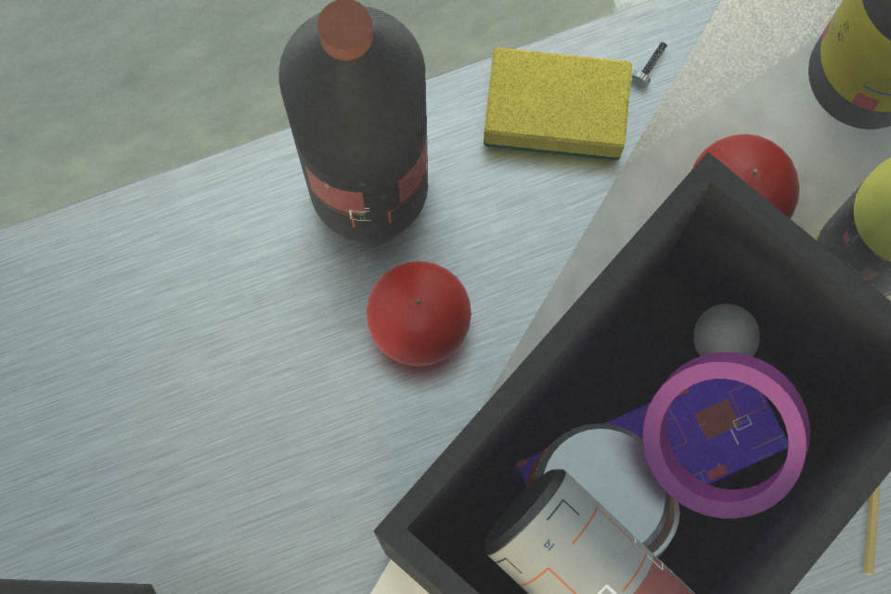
Is the ball at [727, 331] nearer than 600 mm to the camera or not?
=> no
Which one's nearer, the bolt at [652, 62] or the spot at [261, 114]?
=> the bolt at [652, 62]
quick q: the bottle at [358, 119] farther from cam than the spot at [498, 467]?
=> no
Who's closer to the camera, the spot at [10, 98] or the spot at [720, 559]?
=> the spot at [720, 559]
Next, the distance between the ball at [727, 331] and the bottle at [358, 119]. I need it in millimeters.
=> 280 mm
which of the spot at [418, 32] and the spot at [596, 153] does the camera see from farther away
=> the spot at [418, 32]
How long would a straight line from the spot at [498, 467] to the bolt at [652, 62] be (millimeters)?
=> 323 mm
